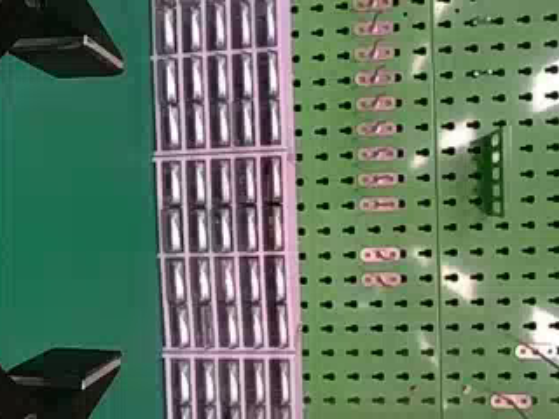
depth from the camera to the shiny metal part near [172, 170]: 24.7 inches
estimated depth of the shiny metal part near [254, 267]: 24.4 inches
